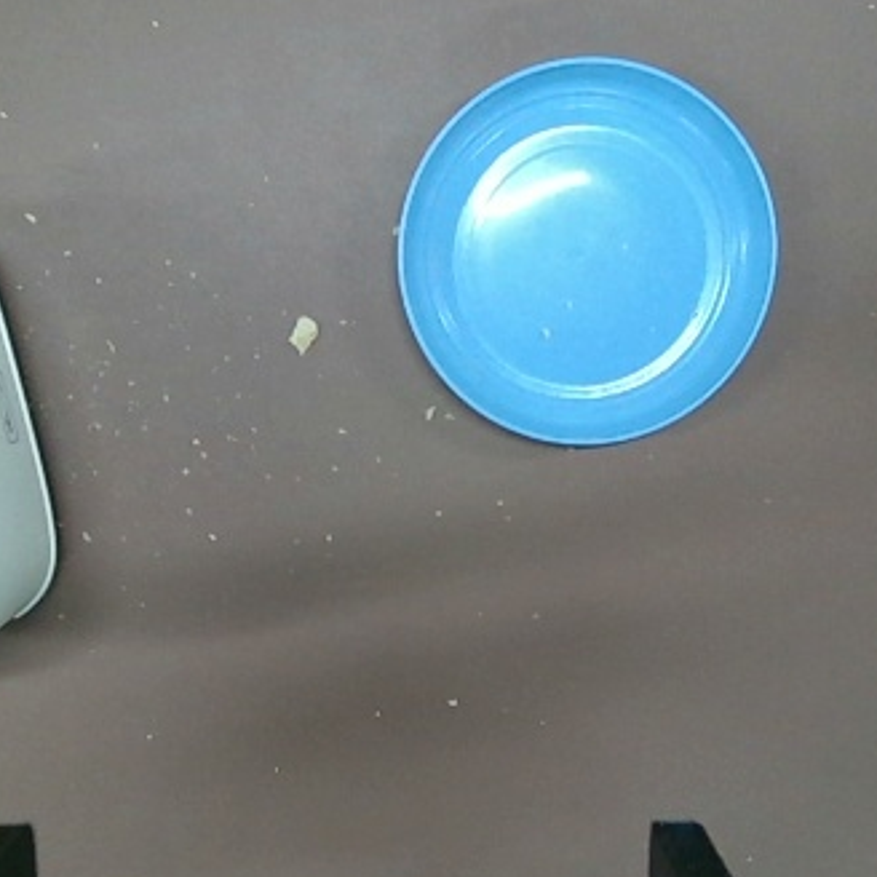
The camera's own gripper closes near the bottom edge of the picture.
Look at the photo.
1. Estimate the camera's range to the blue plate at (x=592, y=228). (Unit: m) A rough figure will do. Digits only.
0.55
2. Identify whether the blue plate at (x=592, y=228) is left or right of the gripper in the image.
right
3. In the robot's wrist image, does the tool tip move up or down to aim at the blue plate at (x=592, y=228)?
up
